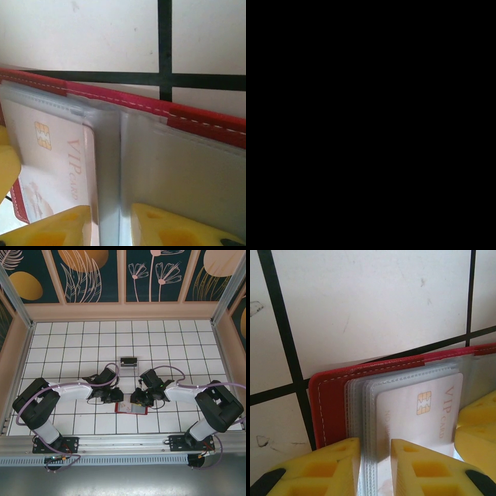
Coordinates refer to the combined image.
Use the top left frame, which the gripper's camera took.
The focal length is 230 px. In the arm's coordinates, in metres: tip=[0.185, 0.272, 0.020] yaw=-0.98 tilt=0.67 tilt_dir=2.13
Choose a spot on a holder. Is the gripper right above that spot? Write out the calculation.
Holder: at (212, 122)
Spot straight below the gripper: (110, 216)
Gap right in the picture ≈ 0.030 m
Gap up in the picture ≈ 0.046 m
Picture right, in the arm's axes = (cos(yaw), sin(yaw)) = (cos(-0.98), sin(-0.98)) = (0.557, -0.830)
Picture up, in the arm's axes = (-sin(yaw), cos(yaw)) = (0.830, 0.557)
Move = gap right × picture right + gap up × picture up = 0.030 × (0.557, -0.830) + 0.046 × (0.830, 0.557) = (0.055, 0.001) m
Target = tip + move = (0.185, 0.272) + (0.055, 0.001) = (0.240, 0.273) m
Length of the move = √(0.055² + 0.001²) = 0.055 m
Lined up (within 0.02 m)? 0.055 ≥ 0.02, so no
